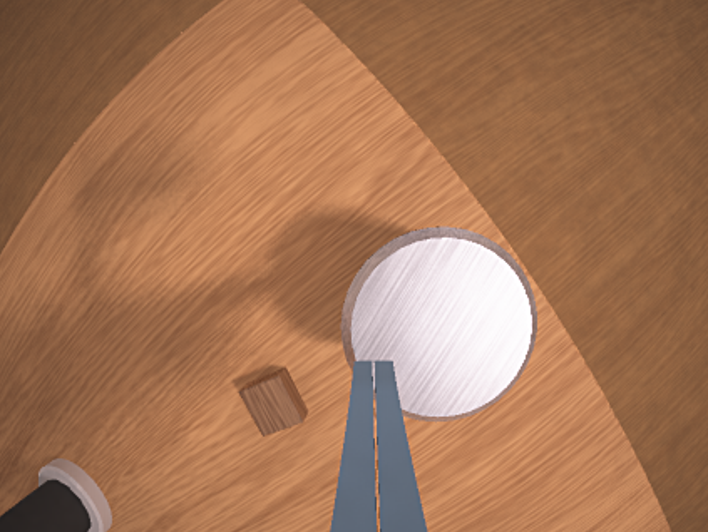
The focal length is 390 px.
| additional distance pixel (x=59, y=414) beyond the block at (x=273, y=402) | 40mm |
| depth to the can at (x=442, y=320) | 133mm |
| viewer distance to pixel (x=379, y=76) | 844mm |
